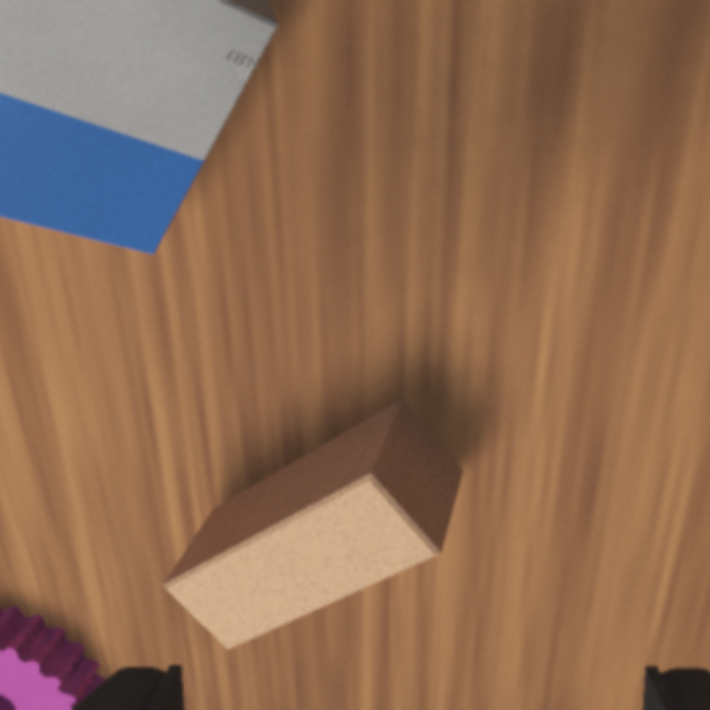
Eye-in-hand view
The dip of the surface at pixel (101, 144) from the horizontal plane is 38 deg.
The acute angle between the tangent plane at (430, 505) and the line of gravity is 0 deg.
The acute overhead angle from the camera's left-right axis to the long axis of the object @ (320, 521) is 41 deg.
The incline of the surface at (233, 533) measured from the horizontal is 90 deg.
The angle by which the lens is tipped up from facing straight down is 33 deg.
